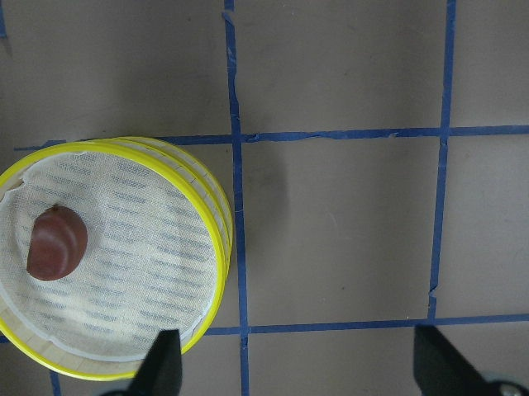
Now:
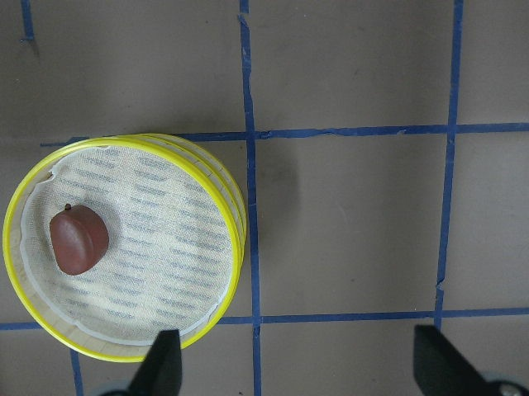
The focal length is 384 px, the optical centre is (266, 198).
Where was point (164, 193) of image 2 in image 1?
[143, 200]
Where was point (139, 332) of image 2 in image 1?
[119, 348]
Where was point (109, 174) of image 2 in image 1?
[85, 180]
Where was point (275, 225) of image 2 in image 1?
[263, 232]
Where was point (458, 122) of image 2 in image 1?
[451, 125]
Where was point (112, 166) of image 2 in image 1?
[88, 172]
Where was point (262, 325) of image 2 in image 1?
[250, 335]
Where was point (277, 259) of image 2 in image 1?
[265, 267]
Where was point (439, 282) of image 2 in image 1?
[432, 289]
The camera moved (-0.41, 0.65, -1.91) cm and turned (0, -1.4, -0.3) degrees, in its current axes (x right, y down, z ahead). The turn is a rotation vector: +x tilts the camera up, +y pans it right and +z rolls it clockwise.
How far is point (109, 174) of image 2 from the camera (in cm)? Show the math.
In image 1: (85, 180)
Lens distortion: small
Corrected for the turn = (85, 180) rotated by (0, 1.4, 0.3) degrees = (96, 179)
Disparity in x = 96 - 109 = -13 px
Pixels from centre = 96 - 266 = -170 px
Depth = (focal length × move right - pixels from centre × move ahead) / disparity = (384 × (-0.41) - (-170) × (-1.91)) / (-13) = (-157.44 - 324.7) / (-13) = -482.14 / (-13) = 37.1 cm
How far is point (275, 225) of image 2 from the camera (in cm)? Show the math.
In image 1: (263, 232)
Lens distortion: small
Corrected for the turn = (263, 232) rotated by (0, 1.4, 0.3) degrees = (272, 232)
Disparity in y = 232 - 225 = 7 px, too small to triangulate
Depth ≈ 47.5 cm
